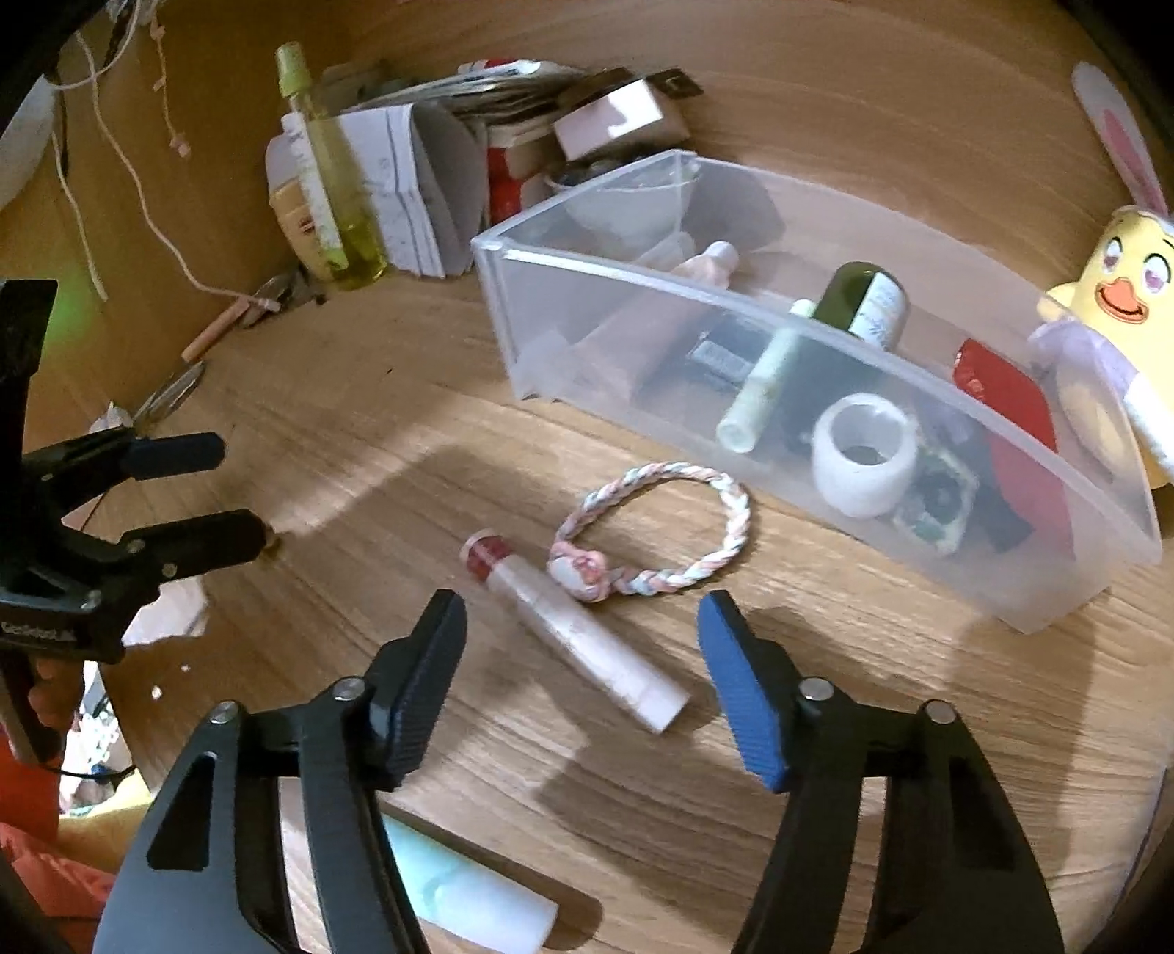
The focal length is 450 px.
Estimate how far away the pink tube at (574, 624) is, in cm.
12.4
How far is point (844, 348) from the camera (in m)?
0.09
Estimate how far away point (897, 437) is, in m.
0.10
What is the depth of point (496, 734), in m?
0.12
